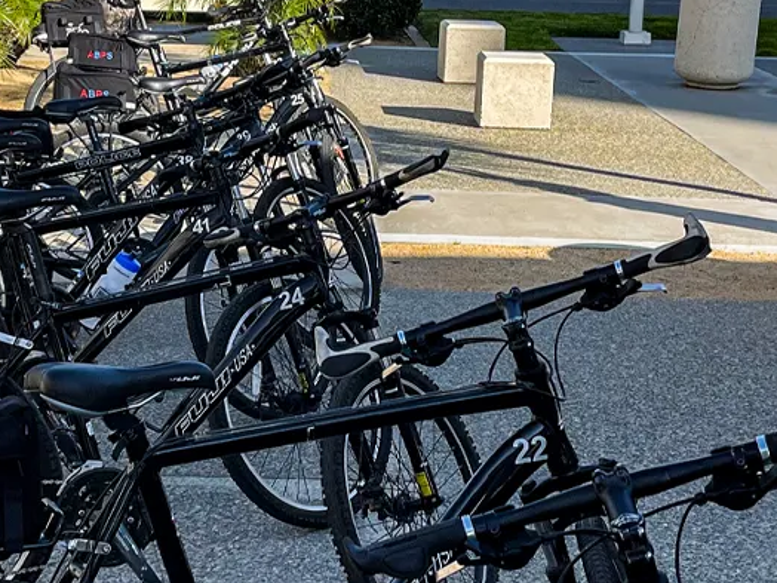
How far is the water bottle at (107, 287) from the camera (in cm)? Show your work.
Edge pixels: (132, 254), (83, 327)
True size ≈ 26.9 cm
Size in the image = √((132 − 83)² + (327 − 254)²) = 88 px
Focal length ≈ 1730 px
Depth = focal length × true size ÷ size in the image = 1730 × 26.9 ÷ 88 = 528.8 cm
